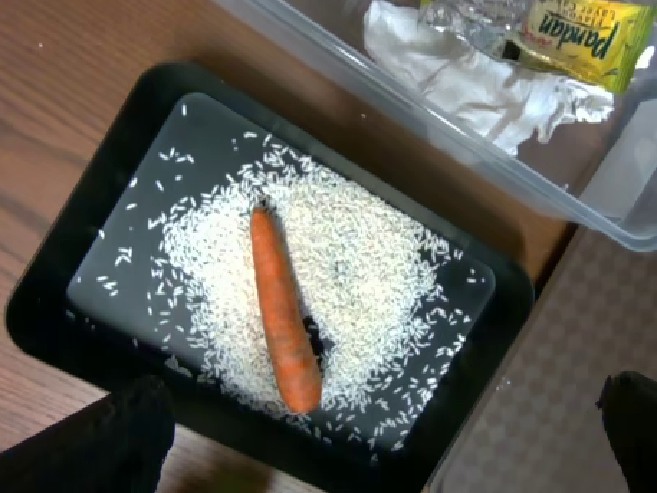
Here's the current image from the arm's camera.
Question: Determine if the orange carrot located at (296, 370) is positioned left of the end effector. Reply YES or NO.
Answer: YES

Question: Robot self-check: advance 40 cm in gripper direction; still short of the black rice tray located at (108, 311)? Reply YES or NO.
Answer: NO

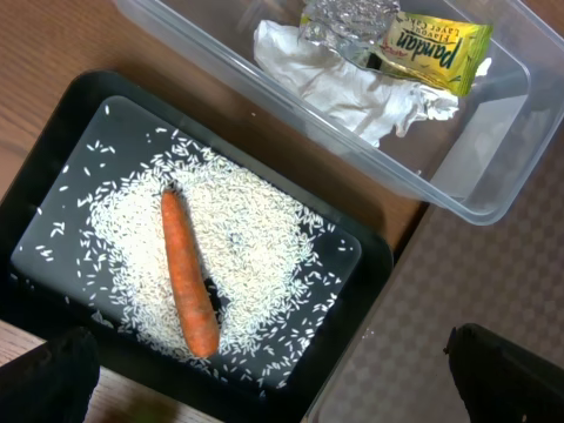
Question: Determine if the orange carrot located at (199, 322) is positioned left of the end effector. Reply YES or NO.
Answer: YES

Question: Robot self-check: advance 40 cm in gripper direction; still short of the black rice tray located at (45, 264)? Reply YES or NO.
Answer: NO

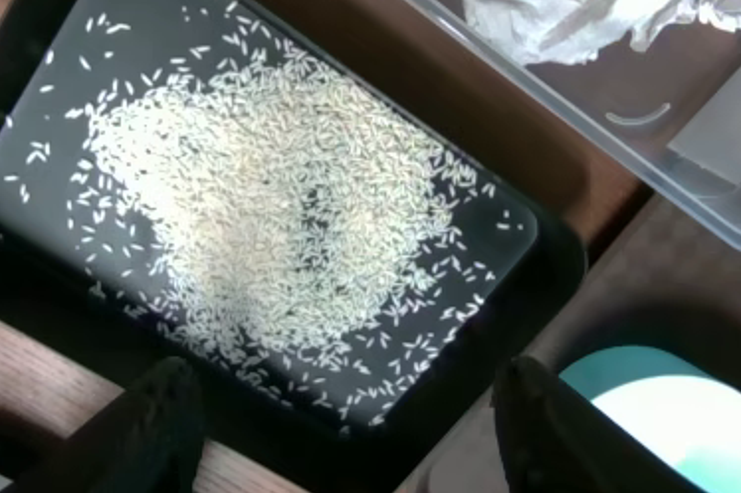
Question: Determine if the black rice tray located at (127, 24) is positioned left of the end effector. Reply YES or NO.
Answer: YES

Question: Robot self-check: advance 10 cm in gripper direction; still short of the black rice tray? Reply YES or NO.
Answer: YES

